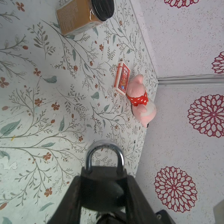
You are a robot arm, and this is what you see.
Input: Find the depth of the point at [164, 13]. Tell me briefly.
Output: The depth of the point at [164, 13] is 49.5 centimetres.
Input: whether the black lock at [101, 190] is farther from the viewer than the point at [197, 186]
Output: No
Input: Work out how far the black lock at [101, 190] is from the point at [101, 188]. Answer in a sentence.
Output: The direct distance between the black lock at [101, 190] and the point at [101, 188] works out to 0.1 centimetres.
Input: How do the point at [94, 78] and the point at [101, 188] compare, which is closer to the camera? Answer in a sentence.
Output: Comparing how far the point at [94, 78] and the point at [101, 188] are from the camera, the nearer is the point at [101, 188].
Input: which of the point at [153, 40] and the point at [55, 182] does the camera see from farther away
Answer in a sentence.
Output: Between the point at [153, 40] and the point at [55, 182], the one lying at greater depth is the point at [153, 40].
